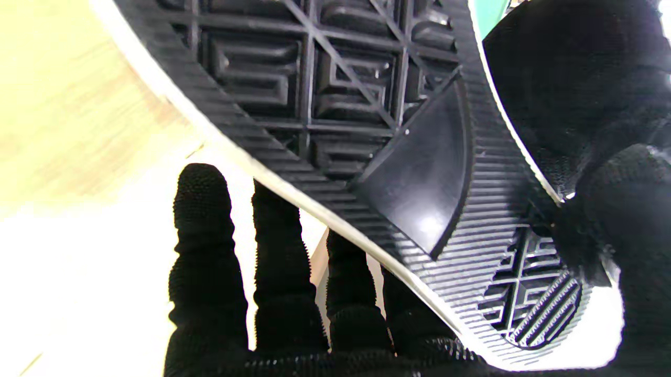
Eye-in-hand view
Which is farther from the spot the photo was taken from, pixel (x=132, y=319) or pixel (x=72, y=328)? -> pixel (x=132, y=319)
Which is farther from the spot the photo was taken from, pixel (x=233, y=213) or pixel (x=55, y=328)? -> pixel (x=233, y=213)
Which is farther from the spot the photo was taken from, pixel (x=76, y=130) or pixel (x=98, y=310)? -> pixel (x=98, y=310)
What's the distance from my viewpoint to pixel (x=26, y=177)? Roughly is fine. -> 4 inches
